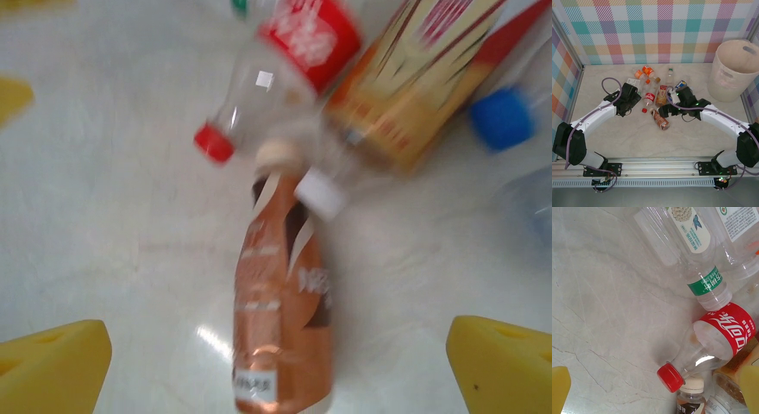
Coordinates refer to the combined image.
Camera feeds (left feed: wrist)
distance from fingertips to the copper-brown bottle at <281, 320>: 85 millimetres.
